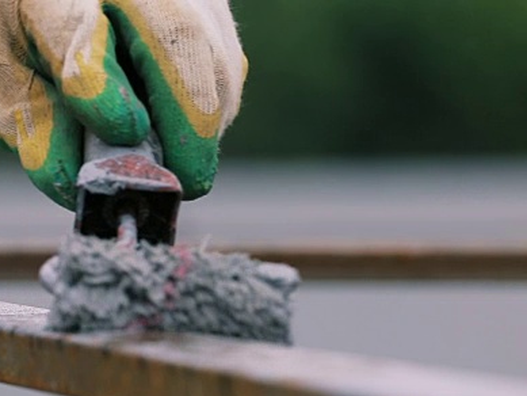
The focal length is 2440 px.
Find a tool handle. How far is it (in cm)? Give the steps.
Position in the image: (115, 152)
Edge pixels: (84, 148), (161, 149)
Apparent size = sqrt((161 - 84)^2 + (149 - 148)^2) = 77 px
Physical size: about 3.0 cm
Depth = focal length * physical size / apparent size = 2440 * 3.0 / 77 = 95.1 cm
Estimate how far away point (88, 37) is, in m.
0.94
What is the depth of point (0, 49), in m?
1.01
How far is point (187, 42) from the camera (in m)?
0.95
